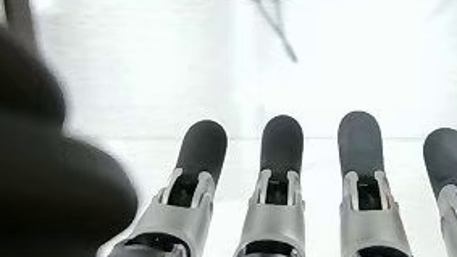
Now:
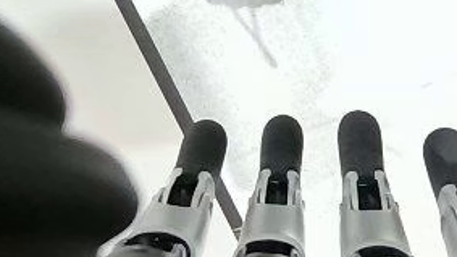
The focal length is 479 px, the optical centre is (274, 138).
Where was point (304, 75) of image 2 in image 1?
[173, 88]
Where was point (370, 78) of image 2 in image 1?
[234, 115]
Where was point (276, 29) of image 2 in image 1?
[161, 35]
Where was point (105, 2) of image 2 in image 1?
out of view
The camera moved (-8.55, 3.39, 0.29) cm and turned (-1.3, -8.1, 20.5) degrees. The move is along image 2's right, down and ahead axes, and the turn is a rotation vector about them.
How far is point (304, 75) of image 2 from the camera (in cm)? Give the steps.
Match in image 1: (173, 88)
Lens distortion: small
Corrected for the turn = (173, 88) rotated by (1.3, 8.1, -20.5) degrees = (228, 104)
Disparity in x = 228 - 304 = -76 px
Pixels from centre = 228 - 274 = -46 px
Depth = (focal length · move right - pixels from centre · move ahead) / disparity = (479 · (-8.55) - (-46) · 0.29) / (-76) = (-4095.45 - (-13.34)) / (-76) = -4082.11 / (-76) = 53.7 cm
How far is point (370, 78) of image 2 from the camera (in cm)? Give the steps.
Match in image 1: (234, 115)
Lens distortion: small
Corrected for the turn = (234, 115) rotated by (1.3, 8.1, -20.5) degrees = (293, 108)
Disparity in x = 293 - 370 = -77 px
Pixels from centre = 293 - 274 = 19 px
Depth = (focal length · move right - pixels from centre · move ahead) / disparity = (479 · (-8.55) - 19 · 0.29) / (-77) = (-4095.45 - 5.51) / (-77) = -4100.96 / (-77) = 53.3 cm
